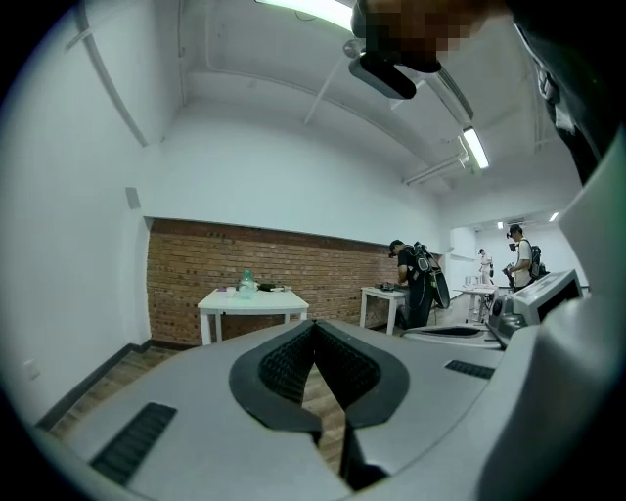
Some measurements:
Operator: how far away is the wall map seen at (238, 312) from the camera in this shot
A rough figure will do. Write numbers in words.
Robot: Not in the image
